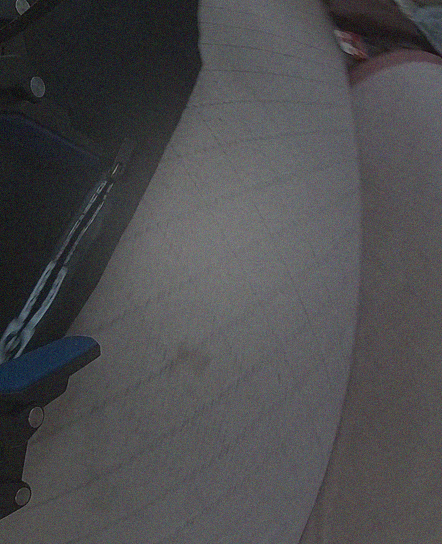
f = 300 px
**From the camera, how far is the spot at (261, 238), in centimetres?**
Looks like 22.0 centimetres.

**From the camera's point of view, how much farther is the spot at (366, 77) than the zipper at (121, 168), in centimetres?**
Around 21.0 centimetres deeper.

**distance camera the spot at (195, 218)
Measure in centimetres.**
I'd say 19.1 centimetres.

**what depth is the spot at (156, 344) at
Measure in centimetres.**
It's roughly 16.7 centimetres from the lens.

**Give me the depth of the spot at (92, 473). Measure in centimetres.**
13.3 centimetres, roughly.

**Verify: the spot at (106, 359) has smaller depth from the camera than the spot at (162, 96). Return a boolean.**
true

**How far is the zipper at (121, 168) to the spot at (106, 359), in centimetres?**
Approximately 10.4 centimetres.

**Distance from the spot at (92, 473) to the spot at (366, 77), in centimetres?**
Approximately 56.3 centimetres.

